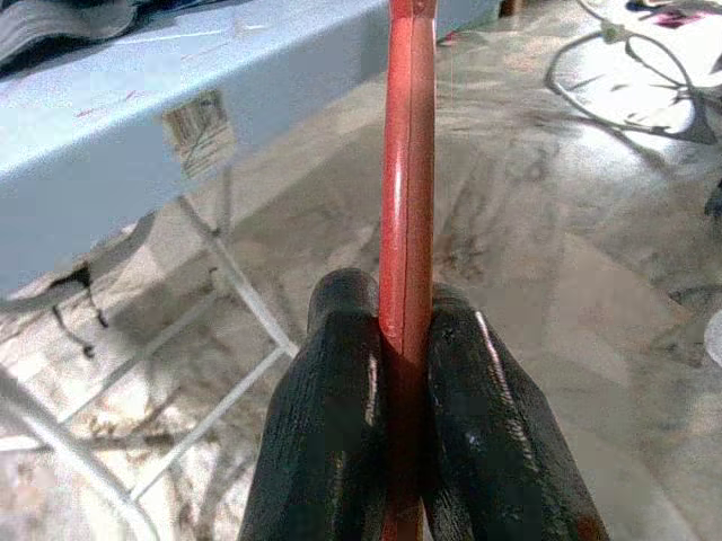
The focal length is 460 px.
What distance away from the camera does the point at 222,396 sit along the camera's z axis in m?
0.93

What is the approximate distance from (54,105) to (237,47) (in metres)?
0.10

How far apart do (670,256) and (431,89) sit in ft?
4.09

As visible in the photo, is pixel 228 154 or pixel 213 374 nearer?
pixel 228 154

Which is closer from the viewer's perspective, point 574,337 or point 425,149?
point 425,149

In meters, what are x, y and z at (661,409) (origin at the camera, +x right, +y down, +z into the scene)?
(0.544, 0.258, 0.843)

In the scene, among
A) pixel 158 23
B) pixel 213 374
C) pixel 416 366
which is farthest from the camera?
pixel 213 374

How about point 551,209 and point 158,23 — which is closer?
point 158,23

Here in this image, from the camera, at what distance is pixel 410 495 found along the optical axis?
2.81 inches

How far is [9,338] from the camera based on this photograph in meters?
1.08

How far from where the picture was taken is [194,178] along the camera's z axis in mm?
226

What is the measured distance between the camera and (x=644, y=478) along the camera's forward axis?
77.1 centimetres

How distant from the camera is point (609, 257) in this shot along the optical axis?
3.652 ft

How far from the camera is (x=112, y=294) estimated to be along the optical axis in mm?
1148

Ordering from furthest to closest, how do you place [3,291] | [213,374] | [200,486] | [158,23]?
[213,374]
[200,486]
[158,23]
[3,291]

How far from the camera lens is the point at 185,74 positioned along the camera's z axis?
233 mm

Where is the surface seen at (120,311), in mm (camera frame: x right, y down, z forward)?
(-591, 102, 1102)

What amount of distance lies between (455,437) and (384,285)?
2.7 centimetres

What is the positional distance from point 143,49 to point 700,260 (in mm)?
1236

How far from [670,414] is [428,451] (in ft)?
3.19

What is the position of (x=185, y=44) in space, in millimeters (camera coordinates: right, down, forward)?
(-106, -132, 269)

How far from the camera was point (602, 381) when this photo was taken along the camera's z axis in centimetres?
88.3

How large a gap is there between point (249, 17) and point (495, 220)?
1.03 meters
